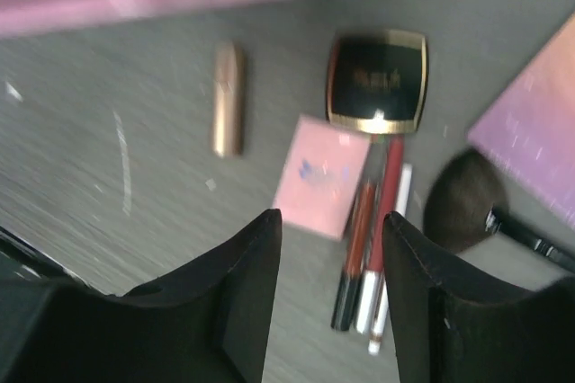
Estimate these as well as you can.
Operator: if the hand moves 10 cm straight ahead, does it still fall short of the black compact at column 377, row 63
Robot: yep
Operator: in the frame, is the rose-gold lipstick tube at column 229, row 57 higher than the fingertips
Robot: yep
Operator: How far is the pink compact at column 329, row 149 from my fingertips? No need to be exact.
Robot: 12 cm
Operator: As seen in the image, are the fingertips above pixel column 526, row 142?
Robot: nope
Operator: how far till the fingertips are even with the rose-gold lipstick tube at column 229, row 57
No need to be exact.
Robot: 16 cm
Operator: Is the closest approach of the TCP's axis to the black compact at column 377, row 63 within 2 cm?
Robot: nope
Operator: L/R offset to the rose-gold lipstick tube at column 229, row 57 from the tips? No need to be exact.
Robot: left 7 cm
